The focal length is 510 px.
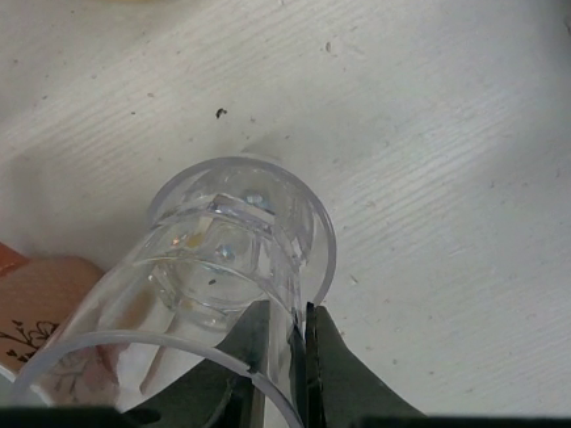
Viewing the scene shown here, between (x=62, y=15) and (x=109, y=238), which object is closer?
(x=62, y=15)

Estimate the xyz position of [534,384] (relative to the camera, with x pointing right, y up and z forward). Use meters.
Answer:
(0.131, -0.089, 0.256)

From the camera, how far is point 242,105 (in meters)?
0.224

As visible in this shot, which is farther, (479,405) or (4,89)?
(479,405)

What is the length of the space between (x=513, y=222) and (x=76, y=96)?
0.665 feet

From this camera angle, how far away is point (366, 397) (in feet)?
0.248

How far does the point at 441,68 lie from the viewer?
0.217 m

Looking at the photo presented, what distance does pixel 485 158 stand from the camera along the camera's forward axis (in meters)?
0.226

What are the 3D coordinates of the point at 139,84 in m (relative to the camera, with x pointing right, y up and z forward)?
(-0.061, 0.054, 0.223)

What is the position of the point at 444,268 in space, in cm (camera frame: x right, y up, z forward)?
(7.6, -2.6, 24.1)

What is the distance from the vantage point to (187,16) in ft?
0.707

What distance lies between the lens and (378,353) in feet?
0.831

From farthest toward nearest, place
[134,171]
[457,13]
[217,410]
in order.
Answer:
[134,171] > [457,13] > [217,410]

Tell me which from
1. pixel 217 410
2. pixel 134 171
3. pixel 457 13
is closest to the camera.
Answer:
pixel 217 410

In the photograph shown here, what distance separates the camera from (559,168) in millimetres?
227

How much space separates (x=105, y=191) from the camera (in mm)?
236

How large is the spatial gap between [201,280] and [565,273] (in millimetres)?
199

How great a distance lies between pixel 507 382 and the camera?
10.07 inches

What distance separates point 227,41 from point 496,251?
0.154m

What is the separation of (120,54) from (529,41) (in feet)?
0.562

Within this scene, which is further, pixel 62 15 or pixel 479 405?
pixel 479 405

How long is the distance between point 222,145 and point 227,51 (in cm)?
3.9

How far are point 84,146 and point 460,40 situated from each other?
0.167 m
